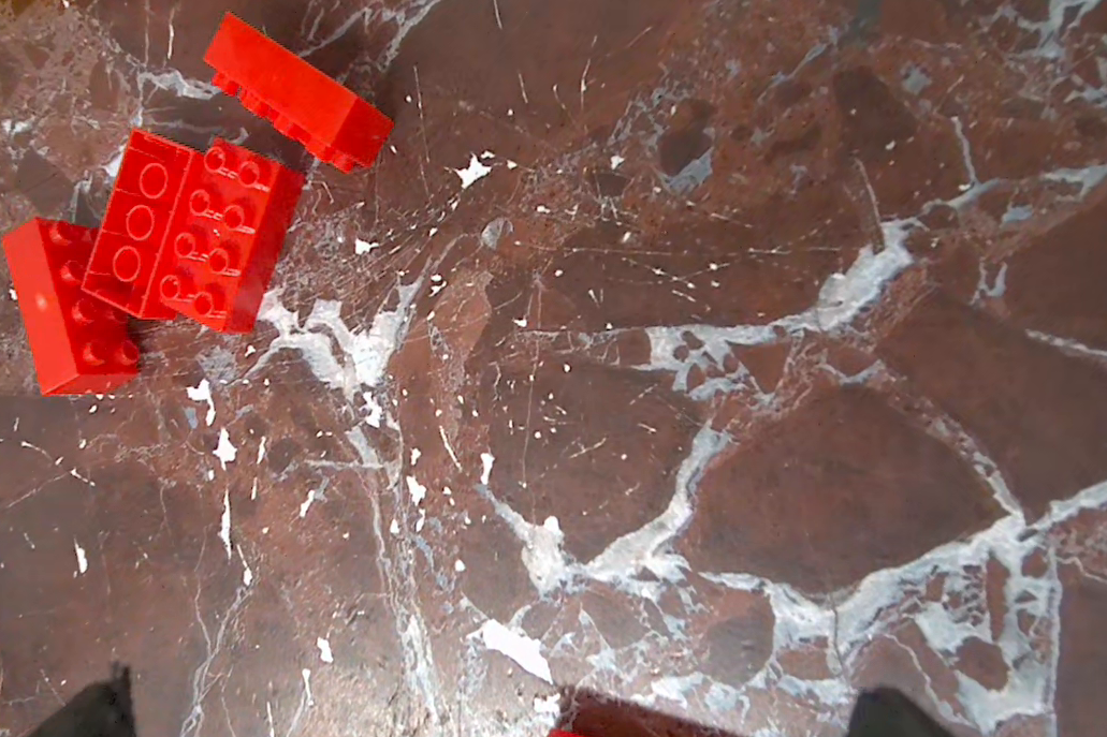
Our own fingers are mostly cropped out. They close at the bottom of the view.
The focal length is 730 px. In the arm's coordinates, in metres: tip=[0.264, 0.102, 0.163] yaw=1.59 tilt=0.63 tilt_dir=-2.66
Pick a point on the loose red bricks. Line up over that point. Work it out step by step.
Loose red bricks: pixel (190, 229)
Going straight down, the gripper lands at: (626, 511)
Error right in the picture ≈ -0.161 m
Error up in the picture ≈ 0.093 m
Picture right, in the arm's axes = (cos(yaw), sin(yaw)) = (cos(1.59), sin(1.59)) = (-0.019, 1.000)
Picture up, in the arm's axes = (-sin(yaw), cos(yaw)) = (-1.000, -0.019)
Move = error right × picture right + error up × picture up = -0.161 × (-0.019, 1.000) + 0.093 × (-1.000, -0.019) = (-0.090, -0.163) m
Goal = tip + move = (0.264, 0.102) + (-0.090, -0.163) = (0.174, -0.061) m
Distance to move = √((-0.090)² + (-0.163)²) = 0.186 m
Lined up before moving (within 0.02 m)? 0.186 ≥ 0.02, so no
